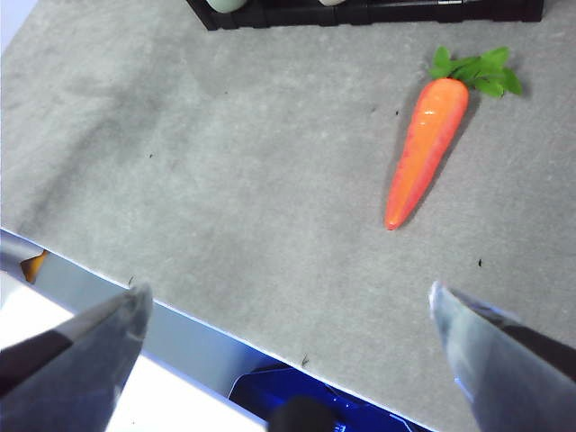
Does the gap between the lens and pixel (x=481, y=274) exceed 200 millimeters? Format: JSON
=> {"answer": true}
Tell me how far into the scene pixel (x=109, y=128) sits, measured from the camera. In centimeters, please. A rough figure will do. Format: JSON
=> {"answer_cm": 56}
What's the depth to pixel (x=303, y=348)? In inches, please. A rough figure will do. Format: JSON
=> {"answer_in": 14}
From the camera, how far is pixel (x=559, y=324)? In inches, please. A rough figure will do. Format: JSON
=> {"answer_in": 11}
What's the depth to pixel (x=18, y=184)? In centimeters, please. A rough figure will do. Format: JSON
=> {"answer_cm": 59}
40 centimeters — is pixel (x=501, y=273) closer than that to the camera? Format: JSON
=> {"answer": true}
